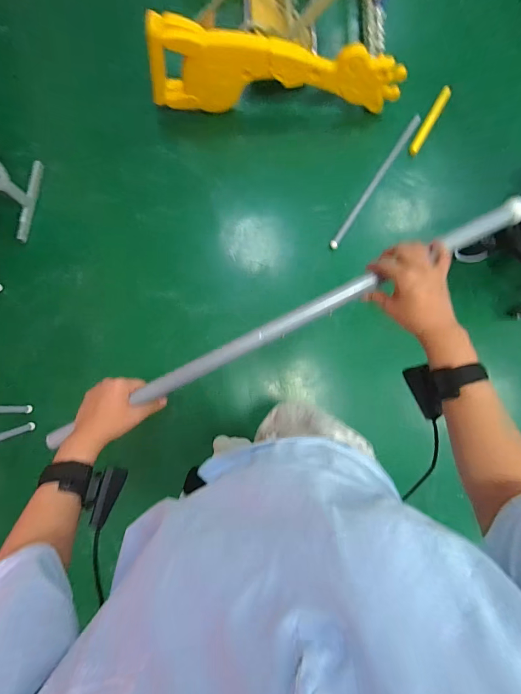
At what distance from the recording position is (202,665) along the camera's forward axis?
18.1 centimetres

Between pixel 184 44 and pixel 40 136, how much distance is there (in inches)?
30.71

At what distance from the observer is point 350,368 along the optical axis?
136.2 cm

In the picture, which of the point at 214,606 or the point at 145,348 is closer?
the point at 214,606

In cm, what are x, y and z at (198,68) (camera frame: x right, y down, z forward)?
(-24.5, -110.4, 136.0)

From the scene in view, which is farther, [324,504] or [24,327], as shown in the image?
[24,327]

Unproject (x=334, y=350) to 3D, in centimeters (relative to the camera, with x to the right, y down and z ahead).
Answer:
(30.3, 1.5, 144.8)

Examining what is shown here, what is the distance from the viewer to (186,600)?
0.211 m

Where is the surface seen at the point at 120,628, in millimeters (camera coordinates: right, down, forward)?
(-81, 163, 209)

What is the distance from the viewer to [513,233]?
4.540ft

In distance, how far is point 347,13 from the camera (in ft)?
5.812

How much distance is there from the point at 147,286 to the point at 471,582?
145.0cm

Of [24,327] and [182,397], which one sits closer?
[182,397]

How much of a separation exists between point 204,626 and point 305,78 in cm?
177.0

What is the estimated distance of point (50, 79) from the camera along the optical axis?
1590mm

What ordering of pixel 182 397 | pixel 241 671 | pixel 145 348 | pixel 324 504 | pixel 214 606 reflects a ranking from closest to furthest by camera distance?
pixel 241 671 → pixel 214 606 → pixel 324 504 → pixel 182 397 → pixel 145 348

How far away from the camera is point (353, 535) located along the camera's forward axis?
0.780 feet

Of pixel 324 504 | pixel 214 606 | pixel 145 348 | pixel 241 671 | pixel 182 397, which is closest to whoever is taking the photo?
pixel 241 671

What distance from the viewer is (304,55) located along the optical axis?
1.362m

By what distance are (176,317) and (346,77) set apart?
1223 millimetres

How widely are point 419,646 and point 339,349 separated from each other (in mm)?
1273

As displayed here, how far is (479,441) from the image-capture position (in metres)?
0.371

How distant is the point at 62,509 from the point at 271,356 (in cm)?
105.6
